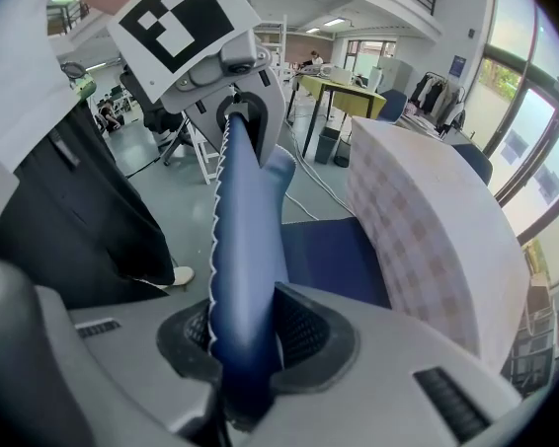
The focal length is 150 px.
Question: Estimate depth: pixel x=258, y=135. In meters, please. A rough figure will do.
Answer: Approximately 0.15 meters

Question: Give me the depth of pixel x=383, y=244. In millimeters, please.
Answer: Approximately 338 millimeters

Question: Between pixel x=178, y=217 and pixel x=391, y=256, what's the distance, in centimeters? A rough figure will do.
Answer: Approximately 122 centimeters

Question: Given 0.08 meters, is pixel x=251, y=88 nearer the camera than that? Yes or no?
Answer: No

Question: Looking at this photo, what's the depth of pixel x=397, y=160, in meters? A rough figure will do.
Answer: Approximately 0.26 meters

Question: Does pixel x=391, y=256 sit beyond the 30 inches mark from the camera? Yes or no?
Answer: No

